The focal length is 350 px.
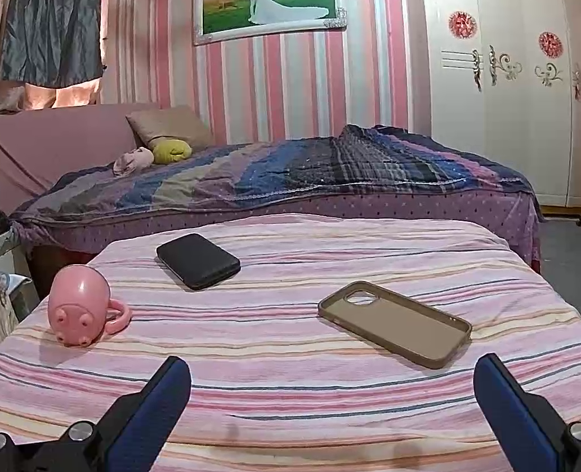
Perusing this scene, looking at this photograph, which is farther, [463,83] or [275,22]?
[275,22]

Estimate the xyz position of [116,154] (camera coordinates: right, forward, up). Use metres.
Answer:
(-1.219, 2.174, 0.578)

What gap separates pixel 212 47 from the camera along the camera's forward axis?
271.7 centimetres

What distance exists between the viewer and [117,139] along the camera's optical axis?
2223 millimetres

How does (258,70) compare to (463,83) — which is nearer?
(463,83)

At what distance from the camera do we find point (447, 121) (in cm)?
210.9

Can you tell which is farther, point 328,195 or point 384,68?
point 384,68

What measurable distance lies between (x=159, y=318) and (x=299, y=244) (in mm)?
235

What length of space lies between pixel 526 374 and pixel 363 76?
9.402 ft

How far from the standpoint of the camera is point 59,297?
31.2cm

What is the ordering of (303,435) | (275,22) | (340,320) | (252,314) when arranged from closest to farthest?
1. (303,435)
2. (340,320)
3. (252,314)
4. (275,22)

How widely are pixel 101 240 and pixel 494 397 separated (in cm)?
130.3

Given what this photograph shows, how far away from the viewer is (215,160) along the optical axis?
1.747m

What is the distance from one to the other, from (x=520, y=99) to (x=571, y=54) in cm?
69.8

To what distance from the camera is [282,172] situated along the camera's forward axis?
1138mm

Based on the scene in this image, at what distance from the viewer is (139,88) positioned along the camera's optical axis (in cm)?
269.3

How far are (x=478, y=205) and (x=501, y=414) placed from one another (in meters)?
1.000

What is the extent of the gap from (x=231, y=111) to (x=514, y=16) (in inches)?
95.76

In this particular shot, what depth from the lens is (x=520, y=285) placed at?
1.110 ft

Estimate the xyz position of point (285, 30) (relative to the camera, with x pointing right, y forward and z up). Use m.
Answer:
(-0.090, 2.588, 1.745)

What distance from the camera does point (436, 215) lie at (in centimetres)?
96.7

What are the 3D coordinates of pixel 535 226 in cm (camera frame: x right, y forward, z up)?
(76.6, 90.1, 4.5)

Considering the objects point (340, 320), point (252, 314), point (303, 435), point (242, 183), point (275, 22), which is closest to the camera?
point (303, 435)
